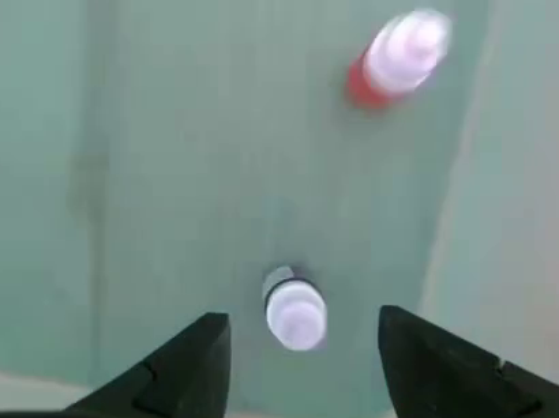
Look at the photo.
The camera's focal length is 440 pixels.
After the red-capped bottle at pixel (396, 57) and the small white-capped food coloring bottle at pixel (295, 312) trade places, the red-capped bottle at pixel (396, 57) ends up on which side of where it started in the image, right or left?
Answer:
Left.
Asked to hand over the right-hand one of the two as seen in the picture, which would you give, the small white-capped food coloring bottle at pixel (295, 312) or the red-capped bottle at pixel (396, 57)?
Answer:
The red-capped bottle.
